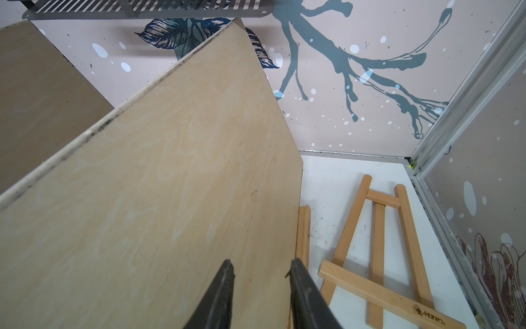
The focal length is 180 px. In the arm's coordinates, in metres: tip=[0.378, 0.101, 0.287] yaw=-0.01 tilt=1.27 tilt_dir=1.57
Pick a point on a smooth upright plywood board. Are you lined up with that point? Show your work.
Smooth upright plywood board: at (170, 170)
Where the gripper would land if lowered vertically: (267, 321)
Offset right in the picture ~ -0.066 m
Offset up in the picture ~ 0.057 m
Picture right, in the arm's axes = (cos(yaw), sin(yaw)) = (cos(-0.01), sin(-0.01)) = (1.000, -0.010)
Picture up, in the arm's axes = (-sin(yaw), cos(yaw)) = (0.010, 1.000)
Move = offset right * picture right + offset up * picture up = -0.066 * (1.000, -0.010) + 0.057 * (0.010, 1.000) = (-0.065, 0.058) m
New position = tip + move = (0.378, 0.101) + (-0.065, 0.058) = (0.313, 0.159) m
Length of the move = sqrt((-0.065)**2 + 0.058**2) = 0.087 m
Lined up (within 0.02 m)? 0.087 >= 0.02, so no
